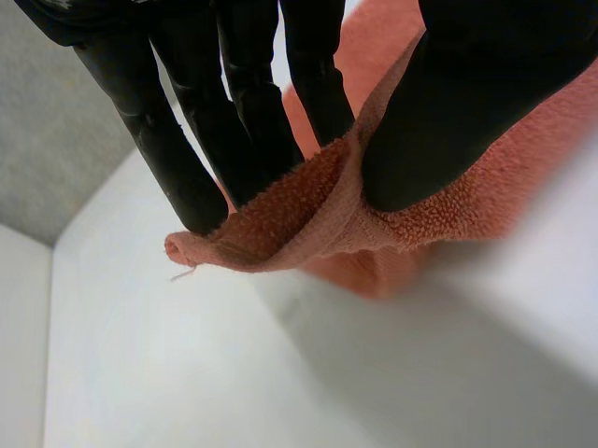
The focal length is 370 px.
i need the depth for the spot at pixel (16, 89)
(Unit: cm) The depth is 56.3 centimeters.
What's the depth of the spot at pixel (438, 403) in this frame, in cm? Estimated at 15.2 centimeters.
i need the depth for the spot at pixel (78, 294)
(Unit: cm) About 46.7 centimeters from the camera.
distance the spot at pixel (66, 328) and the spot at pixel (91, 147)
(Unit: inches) Estimated: 13.7 inches.
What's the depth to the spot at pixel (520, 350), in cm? 14.4 centimeters from the camera.
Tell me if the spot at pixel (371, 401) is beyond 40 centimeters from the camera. No
